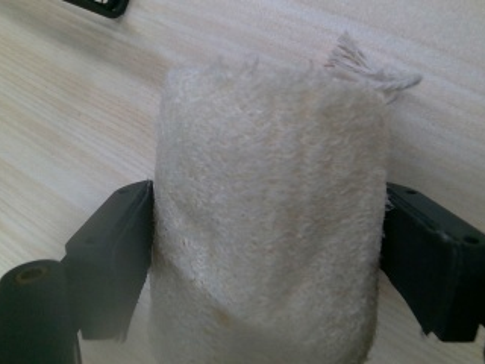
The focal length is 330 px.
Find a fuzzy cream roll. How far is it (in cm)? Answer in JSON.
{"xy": [272, 134], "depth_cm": 6.7}
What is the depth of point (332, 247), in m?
0.073
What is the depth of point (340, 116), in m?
0.068
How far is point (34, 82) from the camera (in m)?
0.152
